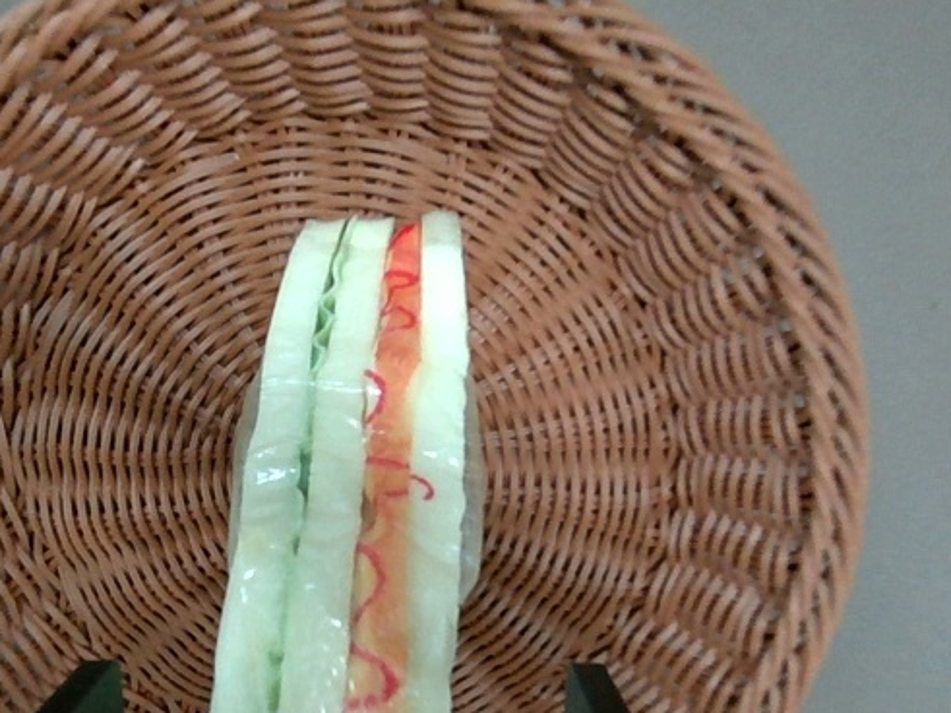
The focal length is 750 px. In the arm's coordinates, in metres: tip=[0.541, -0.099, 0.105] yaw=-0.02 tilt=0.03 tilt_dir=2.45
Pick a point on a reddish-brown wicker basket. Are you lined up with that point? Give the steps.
Reddish-brown wicker basket: at (72, 225)
Going straight down, the gripper lands at: (350, 675)
Error right in the picture: about -0.092 m
Error up in the picture: about 0.106 m
Picture right, in the arm's axes = (cos(yaw), sin(yaw)) = (cos(-0.02), sin(-0.02)) = (1.000, -0.020)
Picture up, in the arm's axes = (-sin(yaw), cos(yaw)) = (0.020, 1.000)
Move = error right * picture right + error up * picture up = -0.092 * (1.000, -0.020) + 0.106 * (0.020, 1.000) = (-0.090, 0.108) m
New position = tip + move = (0.541, -0.099) + (-0.090, 0.108) = (0.451, 0.009) m
Length of the move = sqrt((-0.090)^2 + 0.108^2) = 0.141 m
Lined up (within 0.02 m)? 0.141 >= 0.02, so no
